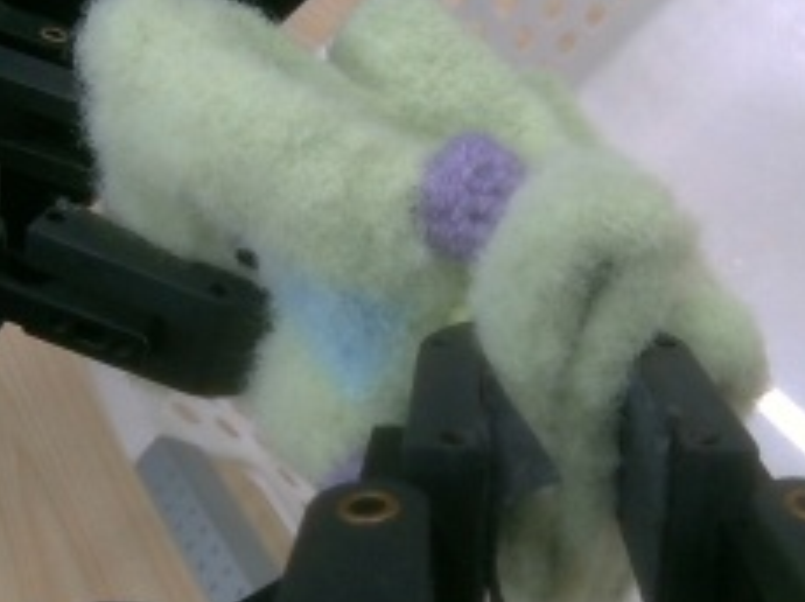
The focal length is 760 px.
(1) open gripper how much for the small purple knitted knob seen at (474, 169) in cm?
Solution: About 1.1 centimetres
(2) I want to know how far the small purple knitted knob seen at (474, 169) is from the camera. Give it in cm.
Solution: About 8.8 centimetres
